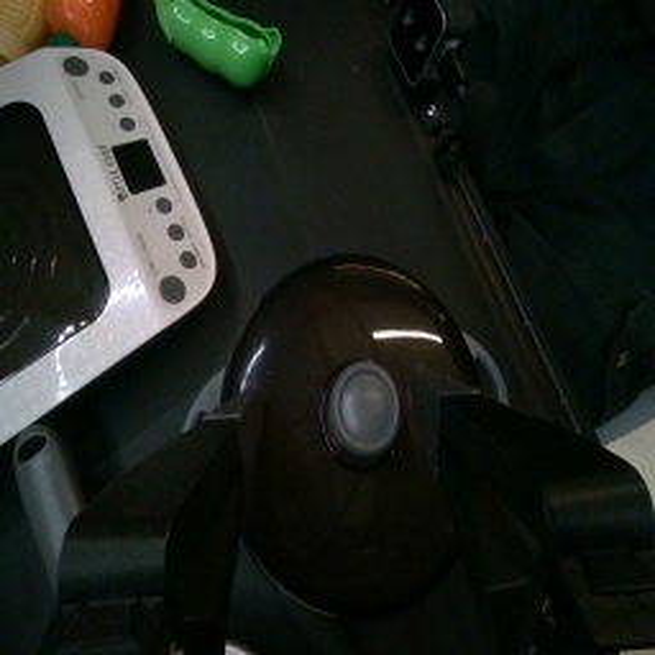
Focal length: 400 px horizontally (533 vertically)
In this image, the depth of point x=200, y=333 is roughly 237 mm.
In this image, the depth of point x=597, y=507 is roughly 72 mm.
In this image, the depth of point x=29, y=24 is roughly 247 mm.
